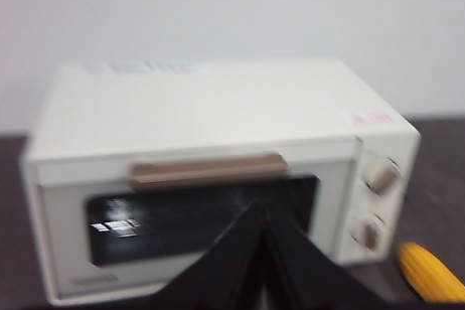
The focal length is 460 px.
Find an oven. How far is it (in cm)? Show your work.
Position in the image: (204, 143)
Edges: (26, 193), (420, 135)
Apparent size = √((420 − 26)² + (193 − 135)²) = 398 px
Physical size ≈ 36.0 cm
Depth = focal length × physical size / apparent size = 460 × 36.0 / 398 = 41.6 cm
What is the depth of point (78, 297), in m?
0.453
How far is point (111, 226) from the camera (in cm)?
42.1
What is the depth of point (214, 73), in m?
0.541
